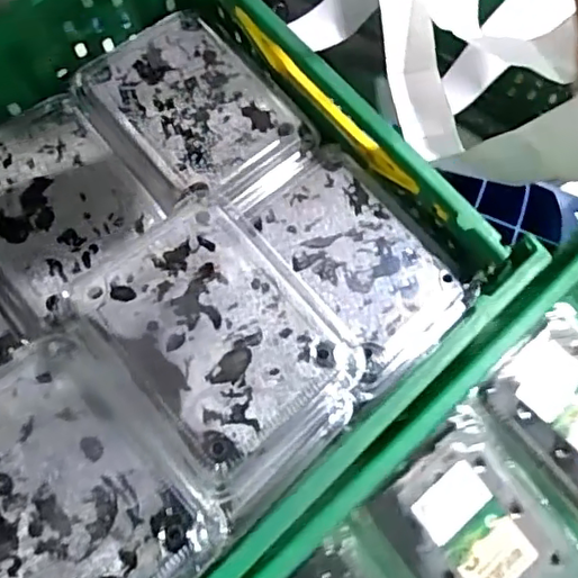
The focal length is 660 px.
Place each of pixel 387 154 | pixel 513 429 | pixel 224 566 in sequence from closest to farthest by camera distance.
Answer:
1. pixel 224 566
2. pixel 387 154
3. pixel 513 429

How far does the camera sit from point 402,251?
48.2cm

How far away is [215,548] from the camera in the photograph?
1.339ft

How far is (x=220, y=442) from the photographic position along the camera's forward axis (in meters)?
0.407

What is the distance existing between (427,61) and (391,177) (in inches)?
9.53

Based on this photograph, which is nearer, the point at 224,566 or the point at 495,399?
the point at 224,566

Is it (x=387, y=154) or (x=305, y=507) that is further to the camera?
(x=387, y=154)

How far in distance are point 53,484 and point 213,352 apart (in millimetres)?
110

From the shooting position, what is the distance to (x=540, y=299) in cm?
44.0

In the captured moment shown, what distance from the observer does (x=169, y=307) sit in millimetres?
431

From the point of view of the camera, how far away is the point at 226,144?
0.499 m

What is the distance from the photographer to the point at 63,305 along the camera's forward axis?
462 mm

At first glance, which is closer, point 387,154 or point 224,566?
point 224,566

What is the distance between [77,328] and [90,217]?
0.086m

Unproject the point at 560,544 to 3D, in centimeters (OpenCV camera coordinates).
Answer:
(21.6, 19.7, 53.8)

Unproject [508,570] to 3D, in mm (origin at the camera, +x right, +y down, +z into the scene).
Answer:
(169, 209, 526)

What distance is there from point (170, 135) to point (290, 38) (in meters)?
0.116

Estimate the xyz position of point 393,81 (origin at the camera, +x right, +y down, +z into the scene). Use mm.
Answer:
(112, -224, 678)

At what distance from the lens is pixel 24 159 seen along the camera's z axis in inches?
19.59

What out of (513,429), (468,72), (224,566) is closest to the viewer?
(224,566)

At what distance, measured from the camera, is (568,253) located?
0.449 m

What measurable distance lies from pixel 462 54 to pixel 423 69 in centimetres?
7.4

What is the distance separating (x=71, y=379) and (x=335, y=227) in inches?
7.86
